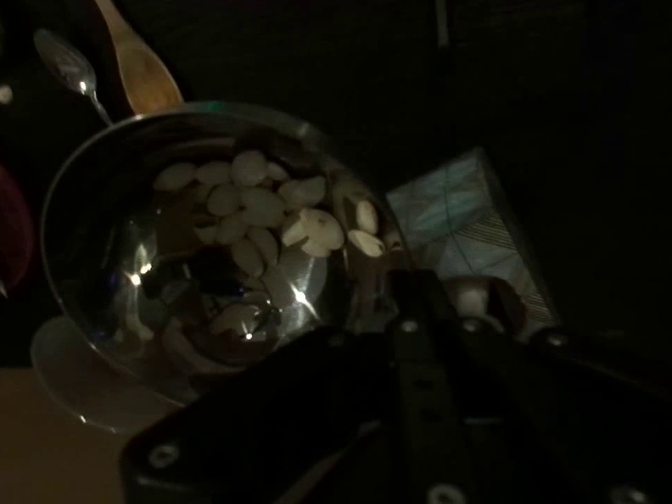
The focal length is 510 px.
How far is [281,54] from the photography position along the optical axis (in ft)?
1.293

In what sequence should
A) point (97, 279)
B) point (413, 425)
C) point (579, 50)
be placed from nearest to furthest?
point (413, 425) < point (97, 279) < point (579, 50)

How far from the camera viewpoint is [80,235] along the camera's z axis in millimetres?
183

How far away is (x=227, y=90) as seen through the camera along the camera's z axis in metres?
0.415

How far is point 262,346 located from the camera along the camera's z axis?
0.665 feet

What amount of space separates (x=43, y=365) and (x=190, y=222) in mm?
221

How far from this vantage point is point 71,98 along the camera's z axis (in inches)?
17.24

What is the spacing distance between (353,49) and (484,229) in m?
0.180

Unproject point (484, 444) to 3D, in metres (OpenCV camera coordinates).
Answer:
(0.026, 0.034, 0.091)

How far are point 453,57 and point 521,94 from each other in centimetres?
5.7

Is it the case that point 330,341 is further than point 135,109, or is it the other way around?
point 135,109

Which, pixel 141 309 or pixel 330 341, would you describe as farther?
pixel 141 309

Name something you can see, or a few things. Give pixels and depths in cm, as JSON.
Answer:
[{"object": "silver bowl", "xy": [143, 231], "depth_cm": 19.5}, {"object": "metal spoon", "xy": [66, 63], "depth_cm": 41.3}]

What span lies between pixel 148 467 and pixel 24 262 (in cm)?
50.7

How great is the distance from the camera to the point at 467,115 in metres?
0.392

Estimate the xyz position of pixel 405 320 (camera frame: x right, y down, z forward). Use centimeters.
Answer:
(1.8, 1.7, 13.2)

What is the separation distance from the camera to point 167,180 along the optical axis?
190mm

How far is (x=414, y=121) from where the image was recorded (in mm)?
401
